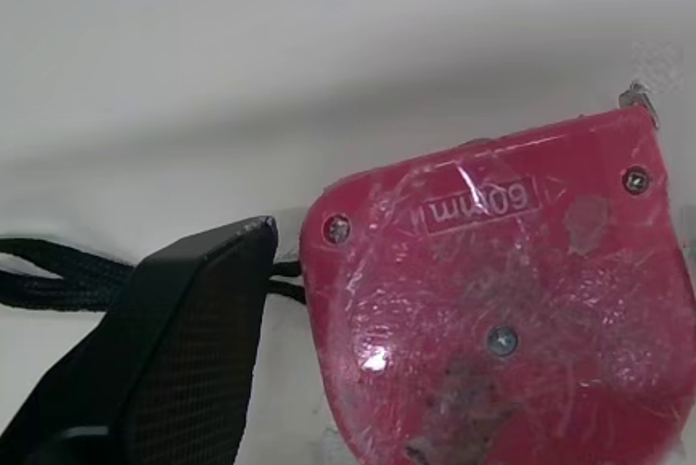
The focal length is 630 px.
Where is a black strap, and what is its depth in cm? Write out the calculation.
Position in the image: (84, 282)
Edges: (19, 308), (36, 240)
Size in the image = √((36 − 19)² + (308 − 240)²) = 70 px
Physical size ≈ 1.3 cm
Depth = focal length × physical size / size in the image = 630 × 1.3 / 70 = 11.7 cm
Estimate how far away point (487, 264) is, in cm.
9.3
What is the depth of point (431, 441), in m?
0.090
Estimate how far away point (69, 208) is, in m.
0.118
